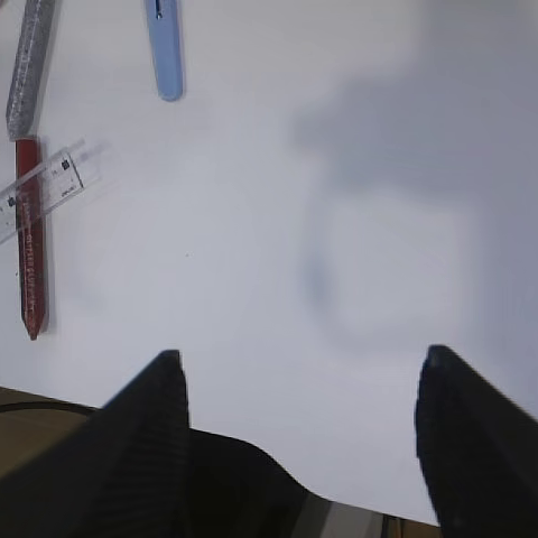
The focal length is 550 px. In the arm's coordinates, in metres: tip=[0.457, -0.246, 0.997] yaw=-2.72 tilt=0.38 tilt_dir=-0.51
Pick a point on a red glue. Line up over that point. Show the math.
Red glue: pixel (29, 233)
Where the gripper would land: (374, 249)
Gap right in the picture ≈ -0.221 m
Gap up in the picture ≈ 0.007 m
Picture right, in the arm's axes = (cos(yaw), sin(yaw)) = (cos(-2.72), sin(-2.72)) = (-0.912, -0.409)
Picture up, in the arm's axes = (-sin(yaw), cos(yaw)) = (0.409, -0.912)
Move = gap right × picture right + gap up × picture up = -0.221 × (-0.912, -0.409) + 0.007 × (0.409, -0.912) = (0.204, 0.084) m
Goal = tip + move = (0.457, -0.246) + (0.204, 0.084) = (0.661, -0.162) m
Length of the move = √(0.204² + 0.084²) = 0.221 m
Lined up before moving (within 0.02 m)? 0.221 ≥ 0.02, so no
